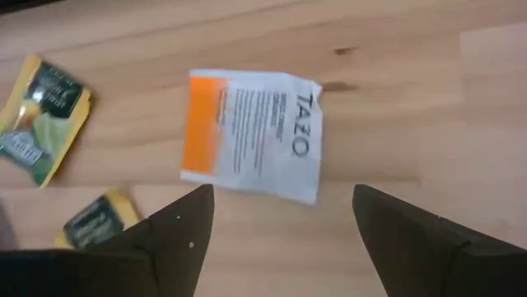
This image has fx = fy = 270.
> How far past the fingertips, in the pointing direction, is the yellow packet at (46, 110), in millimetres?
85 millimetres
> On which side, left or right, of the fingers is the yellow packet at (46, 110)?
left
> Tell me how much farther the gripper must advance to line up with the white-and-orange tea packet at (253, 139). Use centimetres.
5 centimetres
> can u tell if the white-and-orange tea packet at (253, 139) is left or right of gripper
left
